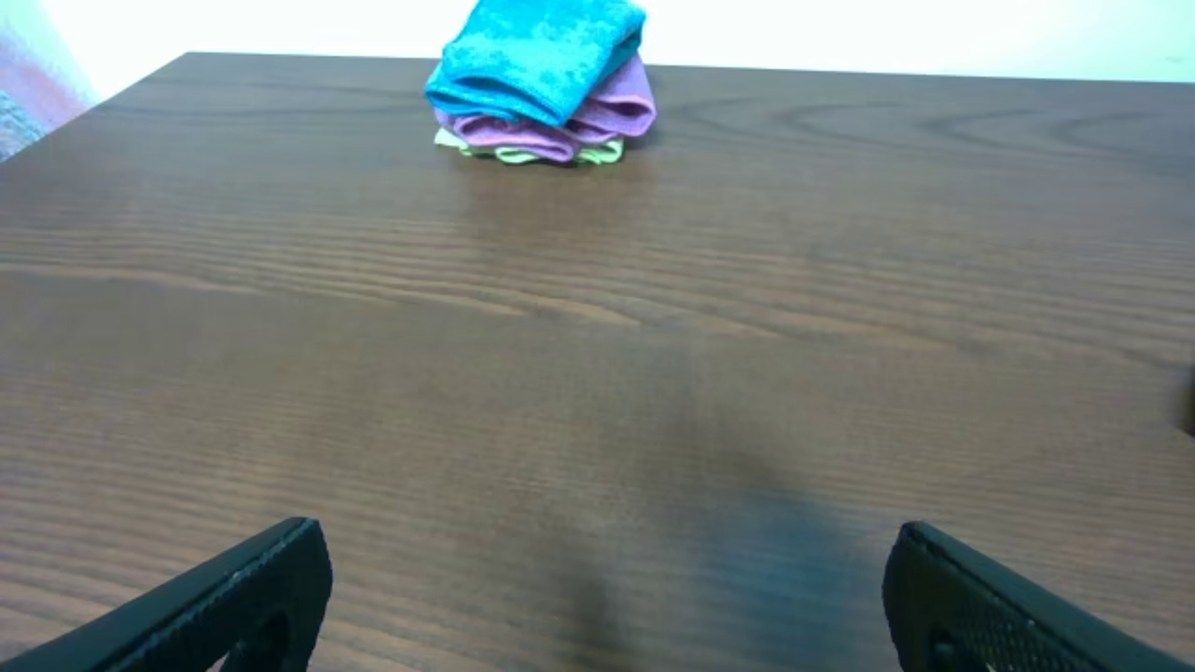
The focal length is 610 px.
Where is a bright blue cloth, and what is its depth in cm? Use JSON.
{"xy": [536, 49], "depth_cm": 39.0}
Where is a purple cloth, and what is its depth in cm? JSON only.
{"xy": [617, 112], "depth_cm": 42.6}
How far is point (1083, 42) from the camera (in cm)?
51.6
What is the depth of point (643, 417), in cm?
28.0
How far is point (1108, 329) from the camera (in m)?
0.310
